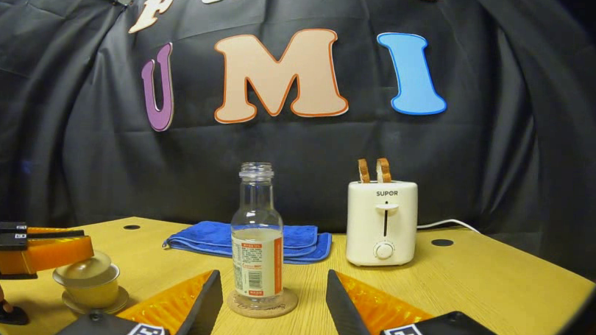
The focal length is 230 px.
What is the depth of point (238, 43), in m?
0.620
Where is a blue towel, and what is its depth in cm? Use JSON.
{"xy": [205, 238], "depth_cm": 49.6}
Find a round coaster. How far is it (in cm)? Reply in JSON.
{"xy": [287, 304], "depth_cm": 25.8}
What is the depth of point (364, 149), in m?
0.553
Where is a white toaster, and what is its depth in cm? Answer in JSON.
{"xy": [382, 201], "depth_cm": 34.3}
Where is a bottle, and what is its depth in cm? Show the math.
Pixel: (257, 221)
Edges: (231, 236), (282, 236)
Size in the image = 282 - 231 = 51 px
True size ≈ 5.6 cm
Distance from the camera = focal length · true size / size in the image = 230 · 5.6 / 51 = 25.3 cm
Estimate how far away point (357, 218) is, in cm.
36.8
